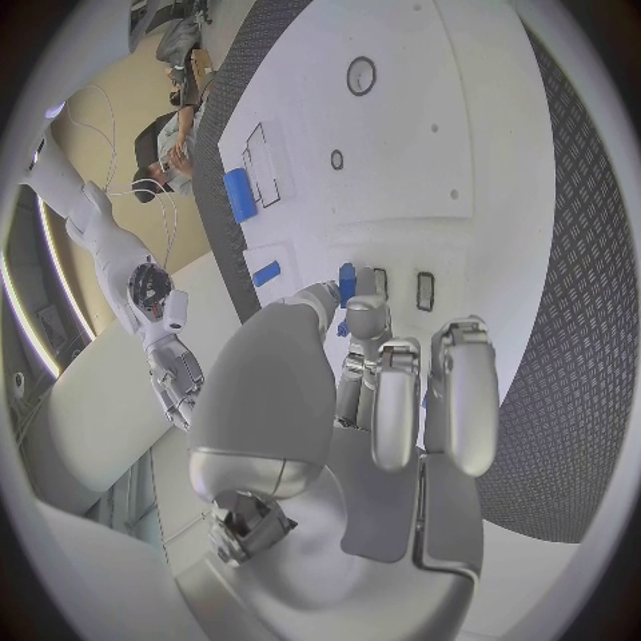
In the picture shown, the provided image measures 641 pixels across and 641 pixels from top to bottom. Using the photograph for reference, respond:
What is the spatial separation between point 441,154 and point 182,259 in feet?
4.951

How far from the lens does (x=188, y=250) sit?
107.6cm

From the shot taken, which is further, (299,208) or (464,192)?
(299,208)

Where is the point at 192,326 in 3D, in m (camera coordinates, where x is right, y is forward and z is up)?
(-0.981, 1.153, -0.019)

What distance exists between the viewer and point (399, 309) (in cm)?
13.2

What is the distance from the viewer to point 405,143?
7.6cm

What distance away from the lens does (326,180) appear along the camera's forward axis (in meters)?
0.126

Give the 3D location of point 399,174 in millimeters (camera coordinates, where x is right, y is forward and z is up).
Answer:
(45, 87, 70)

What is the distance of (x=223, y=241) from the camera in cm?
38.7

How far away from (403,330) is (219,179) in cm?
38.3

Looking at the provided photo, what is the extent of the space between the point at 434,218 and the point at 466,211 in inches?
0.80

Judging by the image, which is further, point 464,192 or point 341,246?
point 341,246

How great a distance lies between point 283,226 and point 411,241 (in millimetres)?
147

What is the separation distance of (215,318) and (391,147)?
1481mm

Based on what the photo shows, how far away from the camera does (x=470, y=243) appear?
0.260 feet

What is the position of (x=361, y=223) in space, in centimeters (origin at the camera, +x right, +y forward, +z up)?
(2.8, 12.7, 6.0)

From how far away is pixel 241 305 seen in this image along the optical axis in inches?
19.75

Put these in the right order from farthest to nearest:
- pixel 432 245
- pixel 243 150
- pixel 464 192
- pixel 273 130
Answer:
pixel 243 150 → pixel 273 130 → pixel 432 245 → pixel 464 192

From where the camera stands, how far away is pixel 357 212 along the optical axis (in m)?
0.121

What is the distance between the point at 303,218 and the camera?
0.550 ft

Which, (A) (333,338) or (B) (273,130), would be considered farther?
(A) (333,338)

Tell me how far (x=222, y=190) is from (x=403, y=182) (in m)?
0.350

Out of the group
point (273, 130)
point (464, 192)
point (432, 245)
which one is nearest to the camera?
point (464, 192)
